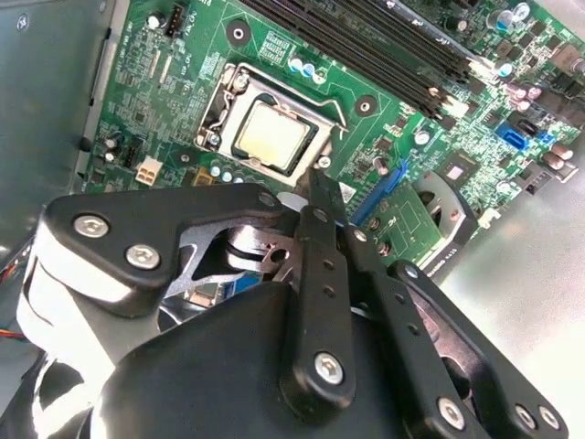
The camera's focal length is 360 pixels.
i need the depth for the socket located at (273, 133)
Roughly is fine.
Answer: That's 20 centimetres.
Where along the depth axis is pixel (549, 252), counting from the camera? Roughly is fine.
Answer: 25 centimetres or so.
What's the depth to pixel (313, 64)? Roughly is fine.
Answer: About 18 centimetres from the camera.
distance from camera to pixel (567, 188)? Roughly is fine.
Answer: The camera is 22 centimetres from pixel (567, 188).
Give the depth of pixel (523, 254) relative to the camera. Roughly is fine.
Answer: It's 25 centimetres away.
